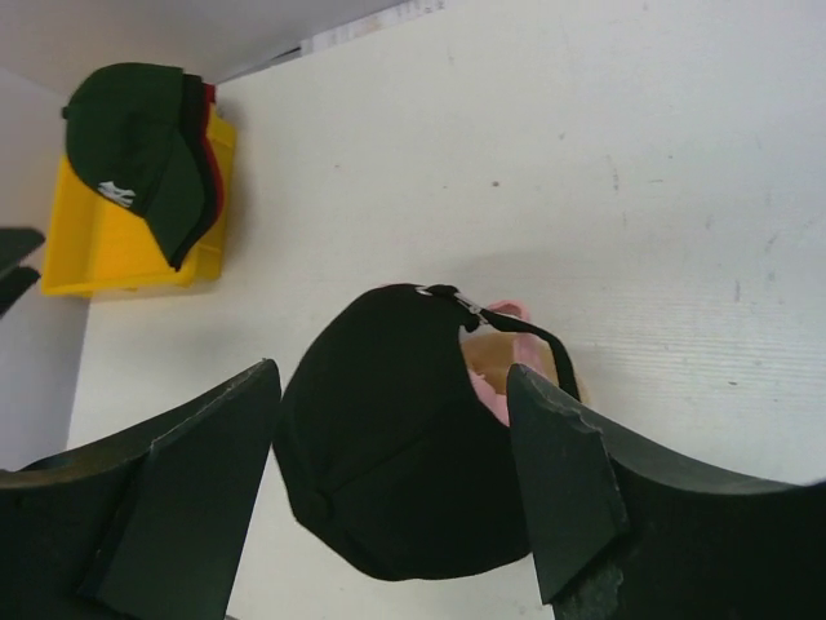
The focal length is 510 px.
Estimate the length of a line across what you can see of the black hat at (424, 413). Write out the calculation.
True size ≈ 16.2 cm
Opposite edges: (373, 576), (461, 297)
Size in pixels = √((461 - 373)² + (576 - 297)²) = 293 px
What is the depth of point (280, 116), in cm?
67.0
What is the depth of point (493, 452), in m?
0.238
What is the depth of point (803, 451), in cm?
34.5
